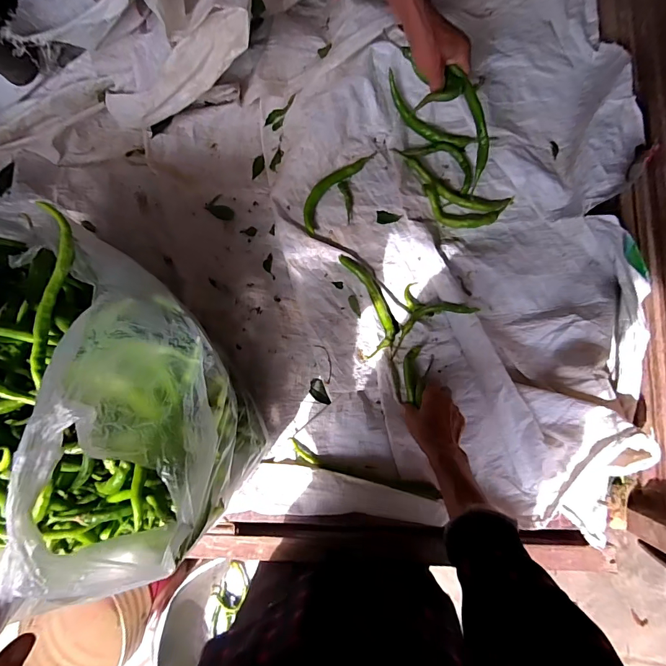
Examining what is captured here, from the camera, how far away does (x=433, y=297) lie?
2.246 ft

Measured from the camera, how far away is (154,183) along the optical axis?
28.09 inches

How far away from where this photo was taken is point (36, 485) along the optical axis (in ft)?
0.760

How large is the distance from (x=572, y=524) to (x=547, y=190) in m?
0.541

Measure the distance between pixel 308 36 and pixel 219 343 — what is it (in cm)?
55.5

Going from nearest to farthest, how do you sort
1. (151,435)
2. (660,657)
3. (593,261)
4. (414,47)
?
(151,435)
(414,47)
(593,261)
(660,657)

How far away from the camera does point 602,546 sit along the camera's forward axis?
2.001 ft

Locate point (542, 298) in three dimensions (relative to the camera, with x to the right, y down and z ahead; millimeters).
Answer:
(352, -58, 671)

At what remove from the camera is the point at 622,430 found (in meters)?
0.545

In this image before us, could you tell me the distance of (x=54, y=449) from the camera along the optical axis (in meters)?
0.233

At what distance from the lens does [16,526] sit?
223mm

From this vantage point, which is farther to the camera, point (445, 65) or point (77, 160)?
point (77, 160)

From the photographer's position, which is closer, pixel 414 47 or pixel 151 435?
pixel 151 435

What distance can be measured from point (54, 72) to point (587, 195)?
2.919ft

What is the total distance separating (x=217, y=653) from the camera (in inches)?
18.10

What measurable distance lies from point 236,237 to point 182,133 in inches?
8.04

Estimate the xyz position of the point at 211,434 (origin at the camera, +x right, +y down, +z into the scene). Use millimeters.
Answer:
(-121, 101, 397)

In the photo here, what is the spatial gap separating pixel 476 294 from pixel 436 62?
0.355 metres

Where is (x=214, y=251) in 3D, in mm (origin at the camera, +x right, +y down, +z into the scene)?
(-208, -144, 704)

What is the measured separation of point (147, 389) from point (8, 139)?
2.099 ft

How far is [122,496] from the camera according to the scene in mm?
446

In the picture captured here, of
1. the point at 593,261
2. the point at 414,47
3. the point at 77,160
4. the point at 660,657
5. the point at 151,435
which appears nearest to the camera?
the point at 151,435
